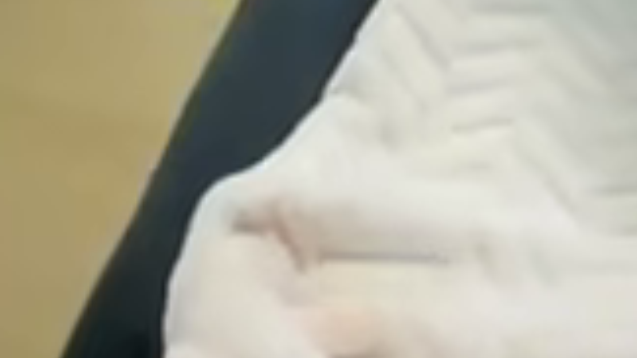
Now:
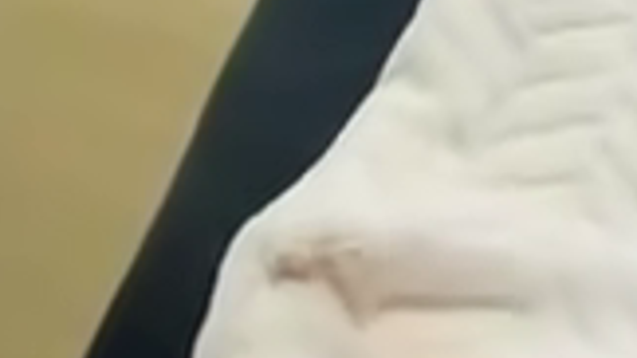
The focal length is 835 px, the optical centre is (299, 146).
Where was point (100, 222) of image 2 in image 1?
[67, 290]
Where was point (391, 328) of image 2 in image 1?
[332, 274]
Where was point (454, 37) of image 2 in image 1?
[386, 58]
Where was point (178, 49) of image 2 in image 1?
[142, 123]
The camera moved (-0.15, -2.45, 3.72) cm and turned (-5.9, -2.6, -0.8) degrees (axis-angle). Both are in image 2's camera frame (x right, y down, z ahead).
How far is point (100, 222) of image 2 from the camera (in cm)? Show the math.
In image 1: (67, 290)
Lens distortion: too large to triangulate
Estimated depth ≈ 110.3 cm
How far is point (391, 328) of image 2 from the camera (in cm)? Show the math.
In image 1: (332, 274)
Lens distortion: small
Corrected for the turn = (332, 274) rotated by (5.9, 2.6, 0.8) degrees = (368, 188)
Shift in y = 188 - 328 = -140 px
Pixels from centre = 188 - 146 = 42 px
Depth = (focal length × move down - pixels from centre × move ahead) / shift = (835 × (-2.45) - 42 × 3.72) / (-140) = (-2045.75 - 156.24) / (-140) = -2201.99 / (-140) = 15.7 cm
